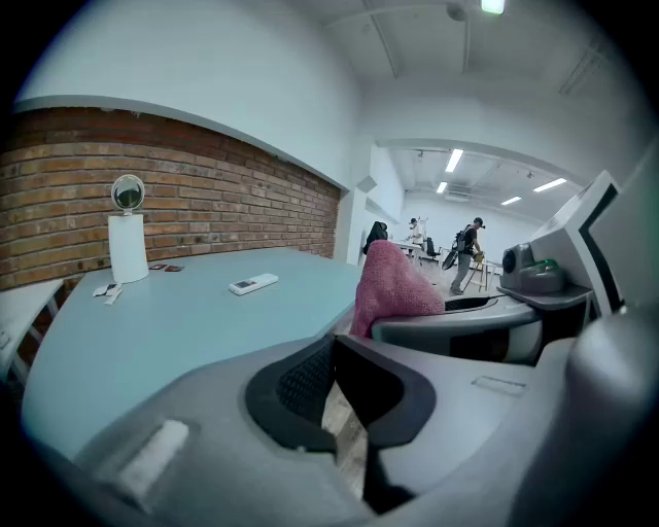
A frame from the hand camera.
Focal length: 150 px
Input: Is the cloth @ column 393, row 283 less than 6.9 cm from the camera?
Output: no
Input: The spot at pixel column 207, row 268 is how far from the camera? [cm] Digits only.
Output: 53.4
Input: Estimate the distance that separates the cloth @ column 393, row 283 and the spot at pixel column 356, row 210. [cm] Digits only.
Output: 186.0
